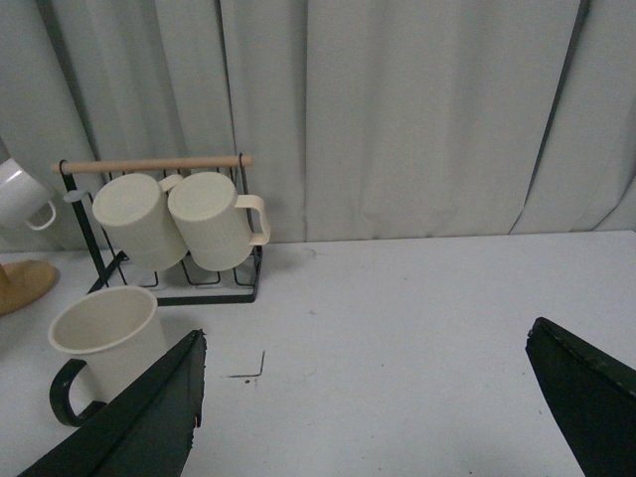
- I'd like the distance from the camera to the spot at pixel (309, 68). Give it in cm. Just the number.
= 48.3
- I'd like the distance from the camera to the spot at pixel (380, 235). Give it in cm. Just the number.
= 65.1
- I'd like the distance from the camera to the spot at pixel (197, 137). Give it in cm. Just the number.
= 52.7
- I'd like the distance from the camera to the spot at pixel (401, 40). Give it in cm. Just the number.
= 47.6
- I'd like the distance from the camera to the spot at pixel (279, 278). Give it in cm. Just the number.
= 57.1
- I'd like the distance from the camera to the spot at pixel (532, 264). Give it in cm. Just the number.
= 58.7
